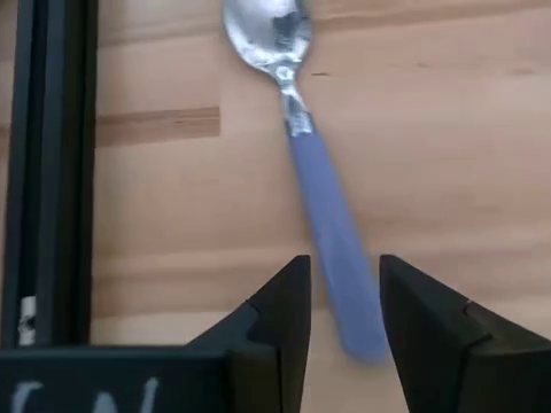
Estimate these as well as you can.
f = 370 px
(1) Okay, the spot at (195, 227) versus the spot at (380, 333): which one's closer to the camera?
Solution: spot at (380, 333)
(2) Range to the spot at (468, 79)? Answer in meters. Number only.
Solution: 0.144
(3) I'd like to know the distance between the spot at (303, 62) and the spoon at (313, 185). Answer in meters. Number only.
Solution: 0.055
